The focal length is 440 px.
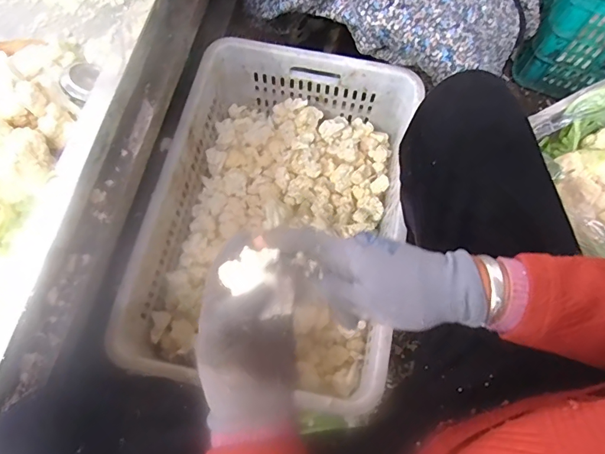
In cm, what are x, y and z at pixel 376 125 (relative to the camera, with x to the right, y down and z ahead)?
(14.1, -19.3, 82.7)

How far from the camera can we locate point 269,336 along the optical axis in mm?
331

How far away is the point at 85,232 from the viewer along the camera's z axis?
0.468 meters

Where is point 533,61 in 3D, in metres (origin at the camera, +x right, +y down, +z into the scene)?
(0.509, -0.364, 0.961)

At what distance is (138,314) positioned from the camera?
0.602m

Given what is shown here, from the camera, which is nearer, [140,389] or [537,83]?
[140,389]

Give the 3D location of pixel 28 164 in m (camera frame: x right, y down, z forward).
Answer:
(-0.280, -0.064, 0.446)

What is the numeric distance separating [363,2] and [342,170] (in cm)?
25.5

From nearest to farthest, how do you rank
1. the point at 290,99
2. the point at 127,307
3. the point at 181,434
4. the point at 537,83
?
the point at 181,434, the point at 127,307, the point at 290,99, the point at 537,83

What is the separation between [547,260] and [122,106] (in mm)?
434

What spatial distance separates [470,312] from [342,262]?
0.094m

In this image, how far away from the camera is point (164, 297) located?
0.655m

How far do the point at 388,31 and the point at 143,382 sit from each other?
52.5 cm

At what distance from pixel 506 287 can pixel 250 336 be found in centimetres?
18.4

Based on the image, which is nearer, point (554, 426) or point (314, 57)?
point (554, 426)

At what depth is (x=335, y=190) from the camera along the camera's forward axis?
0.752 meters

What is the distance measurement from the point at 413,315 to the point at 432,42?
0.423 m

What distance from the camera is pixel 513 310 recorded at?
0.296 meters

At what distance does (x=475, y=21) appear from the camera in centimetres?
59.2

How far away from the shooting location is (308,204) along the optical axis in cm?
76.2

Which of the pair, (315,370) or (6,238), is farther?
(315,370)

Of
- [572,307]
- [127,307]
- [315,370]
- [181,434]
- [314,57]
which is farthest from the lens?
[314,57]

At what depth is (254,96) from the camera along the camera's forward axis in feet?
2.744
